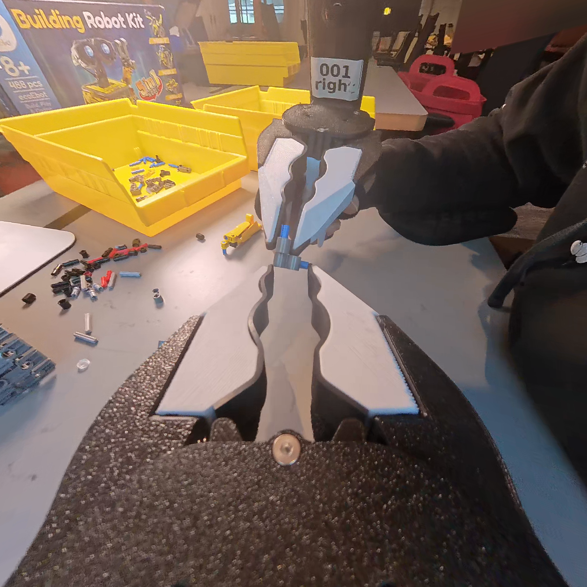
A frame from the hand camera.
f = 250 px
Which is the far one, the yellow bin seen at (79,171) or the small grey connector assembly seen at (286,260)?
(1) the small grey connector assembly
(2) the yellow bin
2

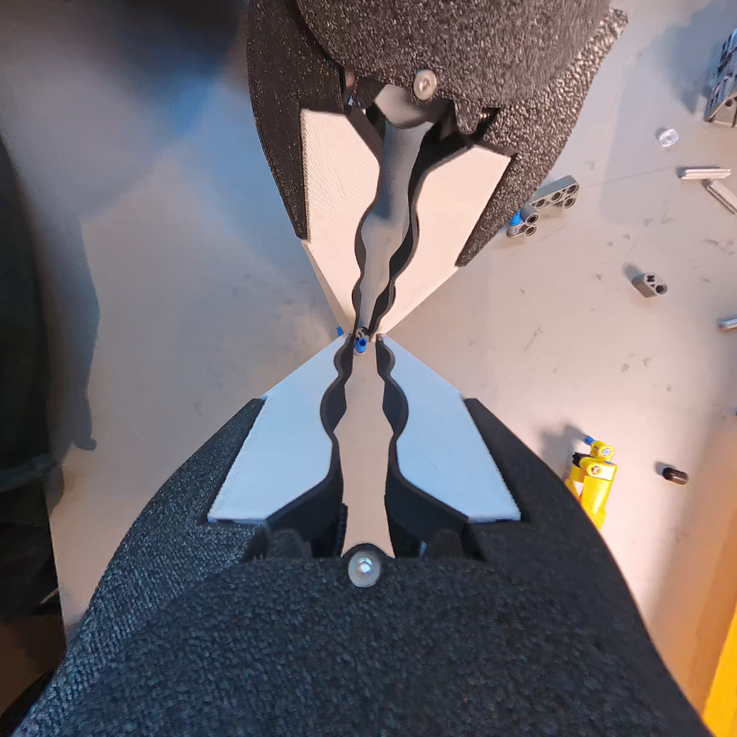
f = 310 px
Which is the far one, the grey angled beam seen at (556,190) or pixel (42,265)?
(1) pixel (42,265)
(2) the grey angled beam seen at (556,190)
1

